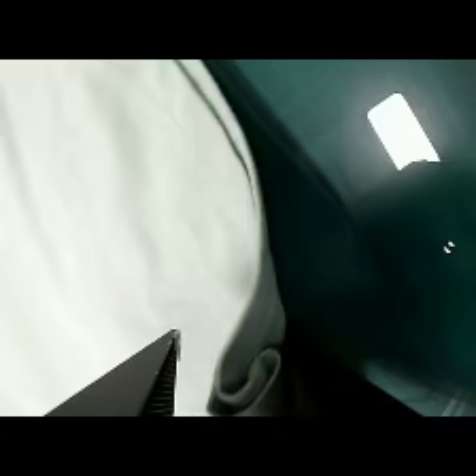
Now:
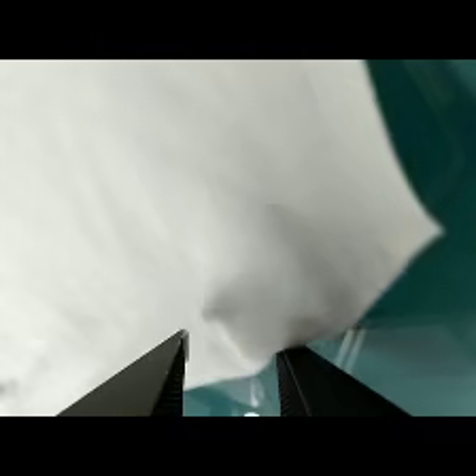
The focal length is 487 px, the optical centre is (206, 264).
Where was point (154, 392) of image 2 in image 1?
on the gripper
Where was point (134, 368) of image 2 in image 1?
on the gripper
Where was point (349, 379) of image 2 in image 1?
on the gripper
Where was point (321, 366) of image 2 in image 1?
on the gripper
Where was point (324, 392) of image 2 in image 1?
on the gripper
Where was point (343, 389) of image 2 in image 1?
on the gripper
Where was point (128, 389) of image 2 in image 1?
on the gripper
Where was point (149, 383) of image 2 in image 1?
on the gripper
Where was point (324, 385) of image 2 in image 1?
on the gripper
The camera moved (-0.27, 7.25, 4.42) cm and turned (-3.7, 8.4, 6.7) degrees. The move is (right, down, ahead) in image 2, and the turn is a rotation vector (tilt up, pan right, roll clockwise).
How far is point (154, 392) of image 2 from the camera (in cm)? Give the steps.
In image 1: it moves with the camera, so can't triangulate
Estimated depth ≈ 14.3 cm
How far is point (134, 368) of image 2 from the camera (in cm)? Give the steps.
In image 1: it moves with the camera, so can't triangulate
Estimated depth ≈ 15.5 cm
